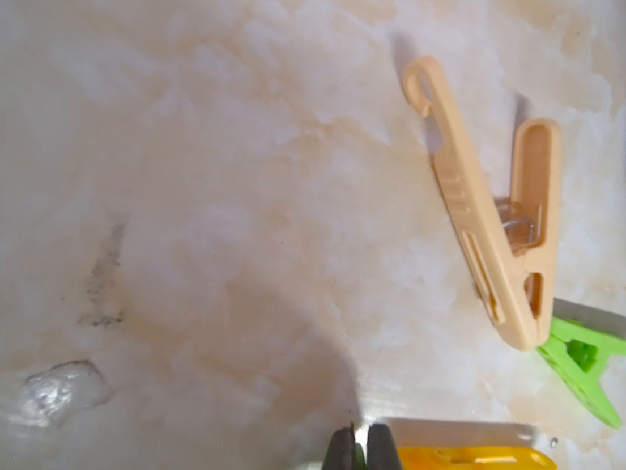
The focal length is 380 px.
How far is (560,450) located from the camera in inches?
4.75

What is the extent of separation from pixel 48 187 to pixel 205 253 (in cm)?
2.9

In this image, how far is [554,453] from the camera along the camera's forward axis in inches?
4.73

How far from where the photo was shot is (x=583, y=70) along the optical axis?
103 mm

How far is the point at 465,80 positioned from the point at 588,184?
5.4 cm

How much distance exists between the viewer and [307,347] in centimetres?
9.1

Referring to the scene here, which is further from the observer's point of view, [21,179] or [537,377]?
[537,377]

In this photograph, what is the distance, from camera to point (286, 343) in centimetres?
9.0

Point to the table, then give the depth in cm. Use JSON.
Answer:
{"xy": [100, 177], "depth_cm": 7.6}

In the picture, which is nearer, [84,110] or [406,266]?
[84,110]

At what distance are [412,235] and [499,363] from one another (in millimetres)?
49

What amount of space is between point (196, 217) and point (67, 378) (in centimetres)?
3.8

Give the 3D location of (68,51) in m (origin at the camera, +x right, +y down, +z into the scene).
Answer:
(-0.043, -0.030, 0.073)

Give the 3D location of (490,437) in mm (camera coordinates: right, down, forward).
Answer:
(55, 58, 110)

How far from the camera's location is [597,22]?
4.04 inches

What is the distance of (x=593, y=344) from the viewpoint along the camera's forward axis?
0.354 feet

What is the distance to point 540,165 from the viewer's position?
0.309ft

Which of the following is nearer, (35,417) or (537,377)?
(35,417)
